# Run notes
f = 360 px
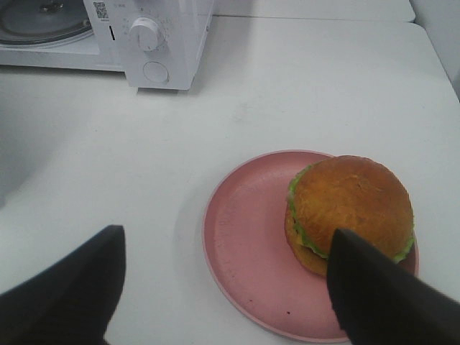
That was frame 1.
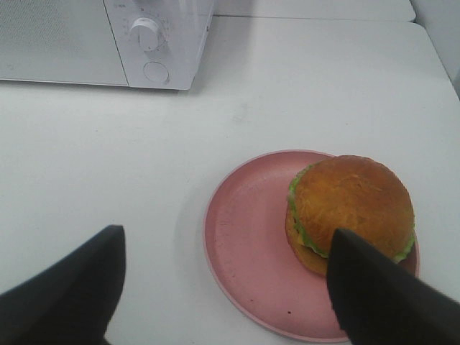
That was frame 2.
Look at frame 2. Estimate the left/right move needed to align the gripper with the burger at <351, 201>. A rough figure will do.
right 0.10 meters

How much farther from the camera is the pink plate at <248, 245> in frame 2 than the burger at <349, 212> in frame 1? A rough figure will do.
0.09 meters

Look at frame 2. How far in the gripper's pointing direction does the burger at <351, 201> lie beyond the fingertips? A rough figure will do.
approximately 0.15 meters

